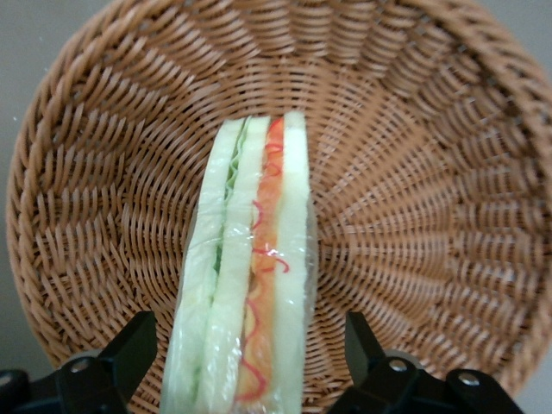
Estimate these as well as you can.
is point (536, 187) nearer to camera compared to point (496, 400)
Answer: no
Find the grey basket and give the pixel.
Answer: There isn't a grey basket in this view.
Find a sandwich and give the pixel.
Answer: (250, 258)
What depth would a depth sensor at the camera report for point (486, 285)? In meters, please.
Answer: 0.195 m
Can the camera see the basket right now?
Answer: yes
